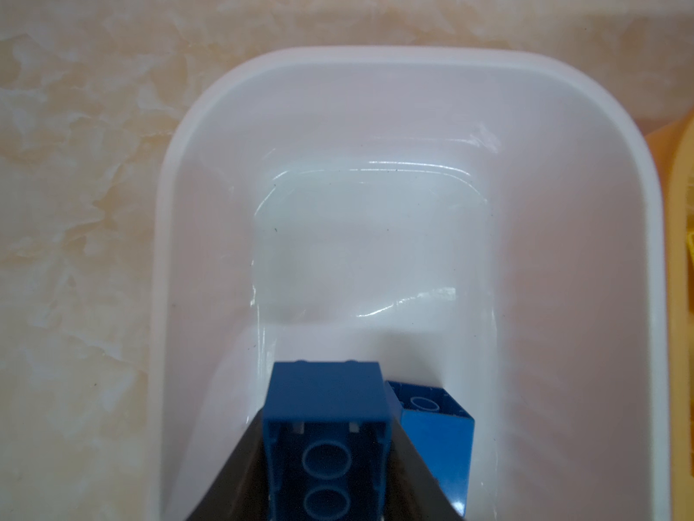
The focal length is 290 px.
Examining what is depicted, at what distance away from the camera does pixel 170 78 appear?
6.06 inches

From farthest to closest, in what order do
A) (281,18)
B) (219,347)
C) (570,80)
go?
(281,18) > (219,347) > (570,80)

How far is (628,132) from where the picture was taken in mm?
101

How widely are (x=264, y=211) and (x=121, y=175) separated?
0.271 ft

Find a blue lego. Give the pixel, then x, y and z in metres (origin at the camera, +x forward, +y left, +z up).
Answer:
(327,396), at (0.082, 0.006, -0.035)

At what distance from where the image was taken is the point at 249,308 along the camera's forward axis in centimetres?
15.1

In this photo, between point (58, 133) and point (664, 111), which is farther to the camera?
point (664, 111)

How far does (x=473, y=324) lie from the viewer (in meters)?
0.161

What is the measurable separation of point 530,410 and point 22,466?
0.263 meters

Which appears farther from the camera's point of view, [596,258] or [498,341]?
[498,341]

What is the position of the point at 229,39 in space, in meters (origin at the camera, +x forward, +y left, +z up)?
(0.157, 0.066, 0.116)

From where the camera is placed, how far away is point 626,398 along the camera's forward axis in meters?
0.106

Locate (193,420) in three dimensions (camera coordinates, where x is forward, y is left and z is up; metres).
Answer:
(0.106, 0.058, -0.056)

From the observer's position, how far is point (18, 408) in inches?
5.69

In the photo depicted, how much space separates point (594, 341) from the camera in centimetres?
11.7

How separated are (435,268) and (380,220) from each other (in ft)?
0.124

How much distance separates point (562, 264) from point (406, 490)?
109 millimetres

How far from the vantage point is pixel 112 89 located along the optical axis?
0.151 meters
